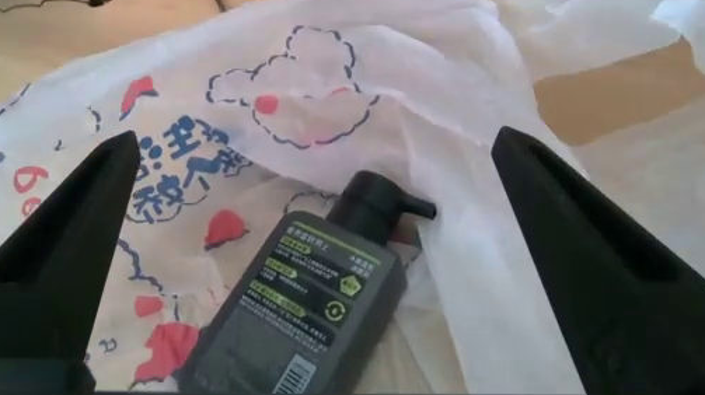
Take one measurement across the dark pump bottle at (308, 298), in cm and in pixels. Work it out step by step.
Real size ≈ 6.7 cm
Edge pixels: (250, 266), (378, 337)
Size in the image = √((378 − 250)² + (337 − 266)²) = 146 px
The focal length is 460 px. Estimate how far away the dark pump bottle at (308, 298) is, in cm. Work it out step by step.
Depth = focal length × real size ÷ size in the image = 460 × 6.7 ÷ 146 = 21.1 cm
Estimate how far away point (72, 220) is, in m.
0.09
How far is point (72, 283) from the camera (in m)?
0.08
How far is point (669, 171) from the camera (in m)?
0.23
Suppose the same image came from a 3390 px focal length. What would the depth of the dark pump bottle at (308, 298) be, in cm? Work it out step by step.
Depth = focal length × real size ÷ size in the image = 3390 × 6.7 ÷ 146 = 155.6 cm
